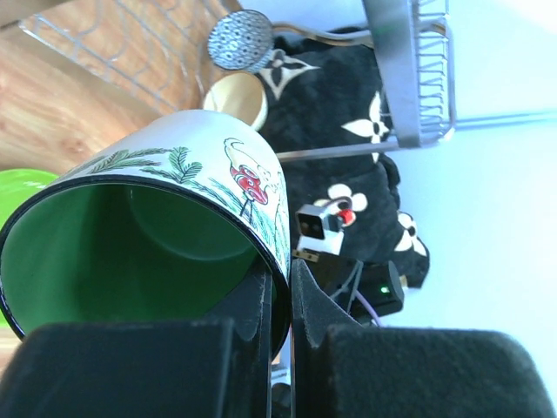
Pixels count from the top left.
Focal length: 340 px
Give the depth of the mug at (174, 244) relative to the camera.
Around 184 mm.
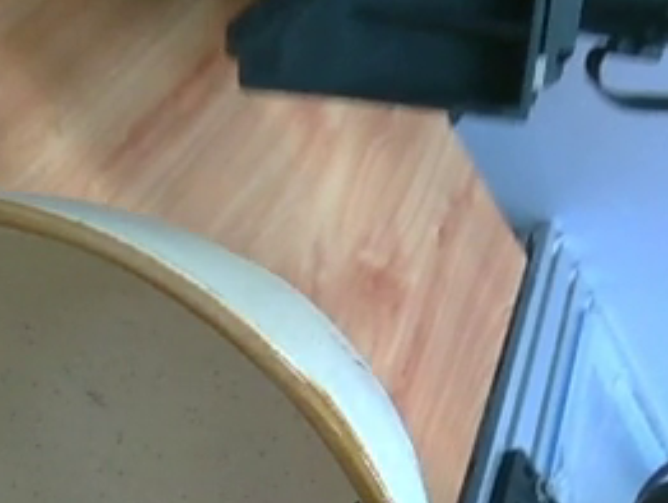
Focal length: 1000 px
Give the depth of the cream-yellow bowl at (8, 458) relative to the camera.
Around 158 mm.
